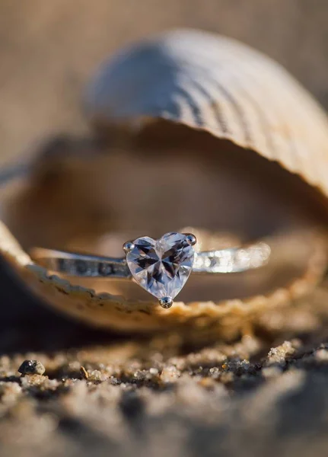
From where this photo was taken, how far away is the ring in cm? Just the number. 6.6
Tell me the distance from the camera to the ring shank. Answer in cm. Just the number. 6.9
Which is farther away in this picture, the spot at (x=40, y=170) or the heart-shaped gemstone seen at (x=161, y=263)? spot at (x=40, y=170)
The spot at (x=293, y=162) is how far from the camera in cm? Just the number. 7.5
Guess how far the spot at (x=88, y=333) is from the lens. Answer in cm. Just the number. 7.9
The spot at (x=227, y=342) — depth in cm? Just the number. 7.4
